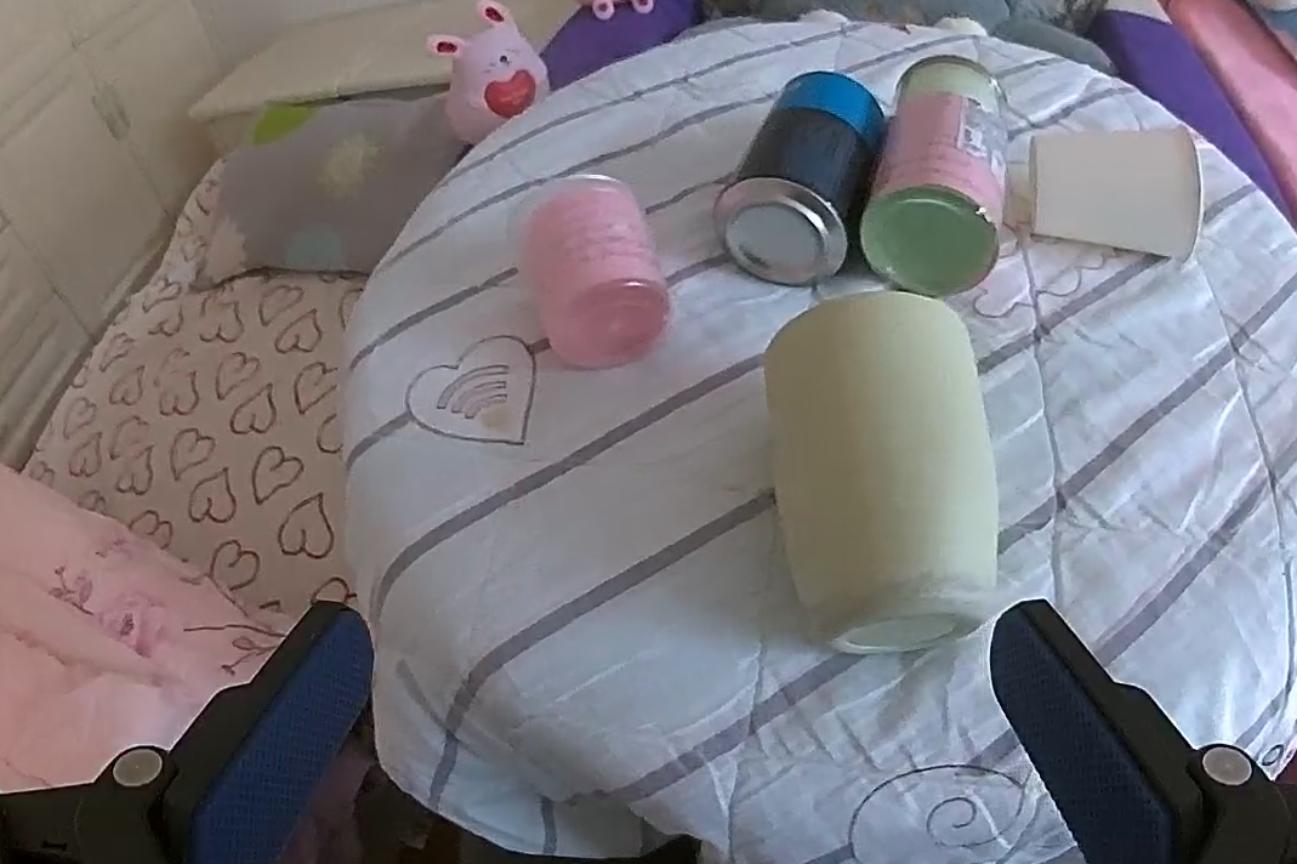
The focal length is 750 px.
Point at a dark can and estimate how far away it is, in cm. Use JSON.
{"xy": [790, 204], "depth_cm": 31.9}
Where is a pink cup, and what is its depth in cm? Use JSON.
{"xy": [587, 259], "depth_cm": 30.9}
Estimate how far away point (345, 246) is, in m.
1.08
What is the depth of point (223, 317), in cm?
110.2
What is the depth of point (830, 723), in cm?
22.5
